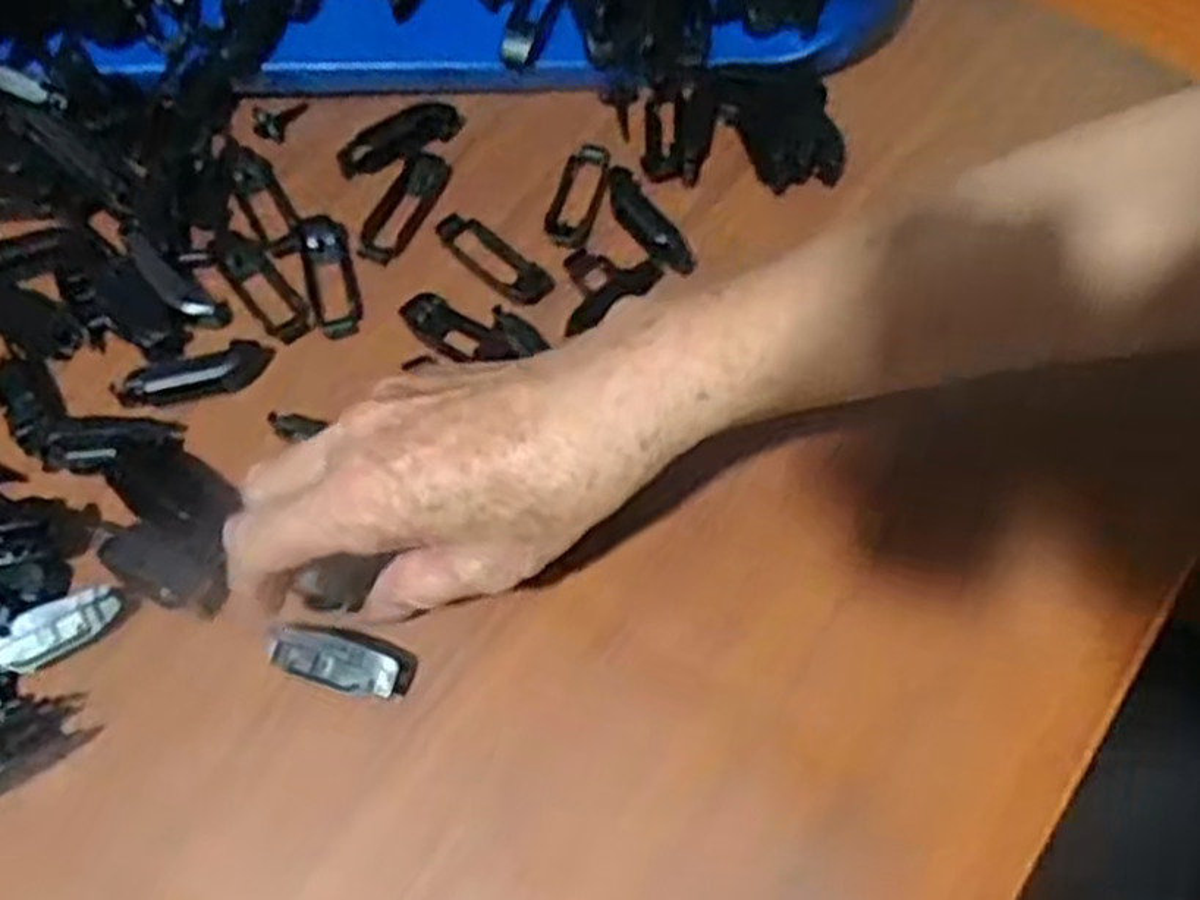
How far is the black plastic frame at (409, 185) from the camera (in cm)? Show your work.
Edge pixels: (439, 155), (368, 259)
Physical size ≈ 5.3 cm
Size in the image = √((439 - 368)² + (259 - 155)²) = 126 px
Focal length ≈ 1120 px
Distance from the camera = focal length · physical size / size in the image = 1120 · 5.3 / 126 = 47.1 cm
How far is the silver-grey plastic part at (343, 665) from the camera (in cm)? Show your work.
Edge pixels: (271, 639), (413, 679)
Physical size ≈ 4.9 cm
Size in the image = √((413 - 271)² + (679 - 639)²) = 148 px
Distance from the camera = focal length · physical size / size in the image = 1120 · 4.9 / 148 = 37.1 cm
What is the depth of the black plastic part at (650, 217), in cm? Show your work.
Edge pixels: (607, 172), (690, 273)
Physical size ≈ 5.5 cm
Size in the image = √((690 - 607)² + (273 - 172)²) = 131 px
Distance from the camera = focal length · physical size / size in the image = 1120 · 5.5 / 131 = 47.0 cm
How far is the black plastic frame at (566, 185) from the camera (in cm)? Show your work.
Edge pixels: (599, 145), (559, 246)
Physical size ≈ 4.6 cm
Size in the image = √((599 - 559)² + (246 - 145)²) = 109 px
Distance from the camera = focal length · physical size / size in the image = 1120 · 4.6 / 109 = 47.3 cm
